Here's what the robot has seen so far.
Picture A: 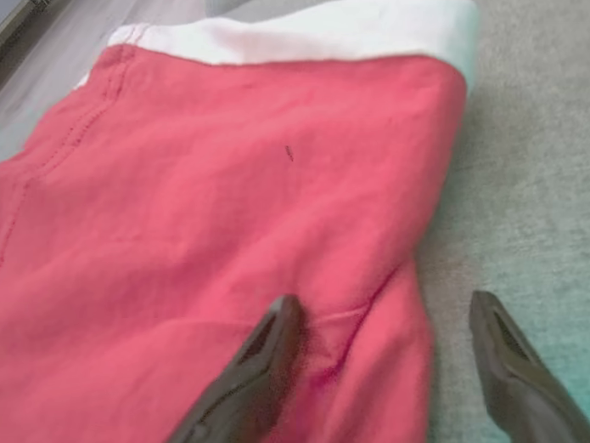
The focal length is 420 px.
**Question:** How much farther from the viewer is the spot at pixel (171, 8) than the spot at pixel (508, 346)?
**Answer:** Approx. 168.0 cm

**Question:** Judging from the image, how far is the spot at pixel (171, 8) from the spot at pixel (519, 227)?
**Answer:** Approx. 190.1 cm

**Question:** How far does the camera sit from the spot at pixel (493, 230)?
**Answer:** Approx. 10.3 cm

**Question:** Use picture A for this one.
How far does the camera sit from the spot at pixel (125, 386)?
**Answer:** Approx. 10.1 cm

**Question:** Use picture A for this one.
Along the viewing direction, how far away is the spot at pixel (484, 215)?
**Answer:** Approx. 10.7 cm

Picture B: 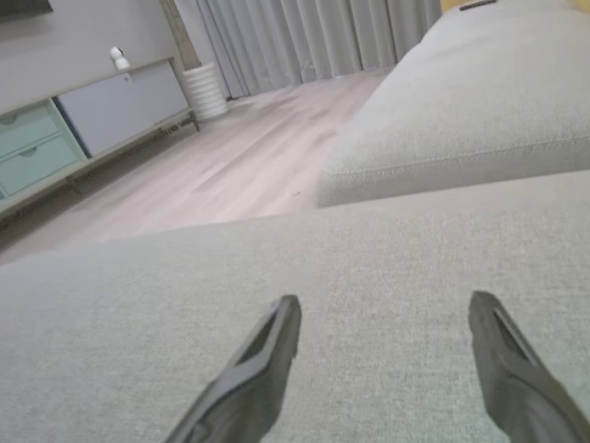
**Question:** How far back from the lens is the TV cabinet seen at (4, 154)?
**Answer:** Approx. 209.7 cm

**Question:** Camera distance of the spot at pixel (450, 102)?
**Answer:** Approx. 58.0 cm

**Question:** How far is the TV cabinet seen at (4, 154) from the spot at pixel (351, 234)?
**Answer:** Approx. 222.8 cm

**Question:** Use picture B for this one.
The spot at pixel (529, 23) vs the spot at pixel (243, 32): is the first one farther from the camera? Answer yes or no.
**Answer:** No

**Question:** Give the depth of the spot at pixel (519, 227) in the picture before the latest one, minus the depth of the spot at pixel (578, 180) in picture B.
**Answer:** -17.1 cm

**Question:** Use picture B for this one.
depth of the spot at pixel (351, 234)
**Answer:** Approx. 29.6 cm

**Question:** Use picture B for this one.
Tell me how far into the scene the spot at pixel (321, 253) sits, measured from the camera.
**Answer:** Approx. 28.0 cm

